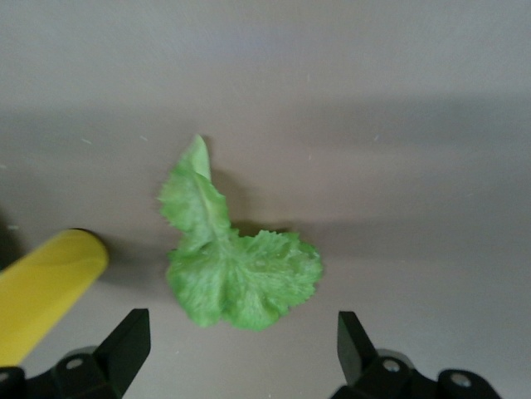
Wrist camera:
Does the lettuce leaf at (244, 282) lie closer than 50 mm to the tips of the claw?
nope
